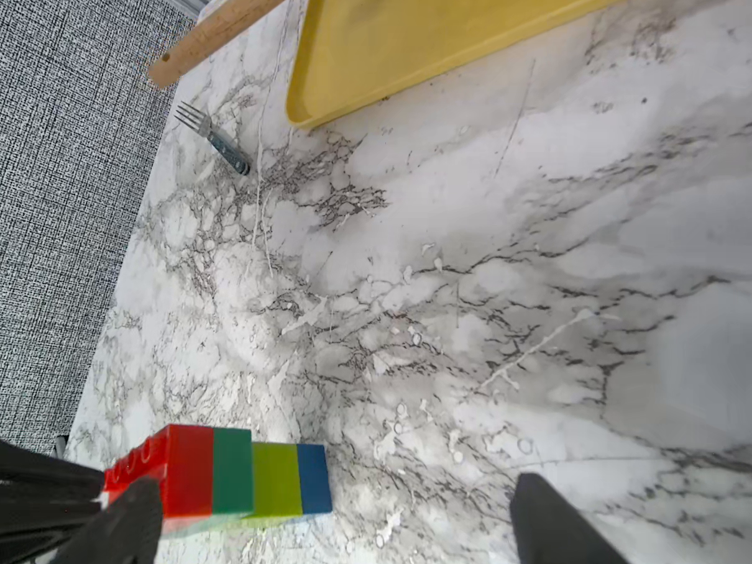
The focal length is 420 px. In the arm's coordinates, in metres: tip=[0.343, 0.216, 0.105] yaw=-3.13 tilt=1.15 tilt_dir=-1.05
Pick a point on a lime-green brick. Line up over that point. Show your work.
Lime-green brick: pixel (275, 459)
Going straight down, the gripper lands at: (526, 501)
Gap right in the image ≈ -0.110 m
Gap up in the image ≈ 0.015 m
Image right, in the arm's axes = (cos(yaw), sin(yaw)) = (cos(-3.13), sin(-3.13)) = (-1.000, -0.012)
Image up, in the arm's axes = (-sin(yaw), cos(yaw)) = (0.012, -1.000)
Move = gap right × image right + gap up × image up = -0.110 × (-1.000, -0.012) + 0.015 × (0.012, -1.000) = (0.110, -0.014) m
Target = tip + move = (0.343, 0.216) + (0.110, -0.014) = (0.453, 0.202) m
Distance to move = √(0.110² + (-0.014)²) = 0.111 m
Lined up before moving (within 0.02 m)? 0.111 ≥ 0.02, so no
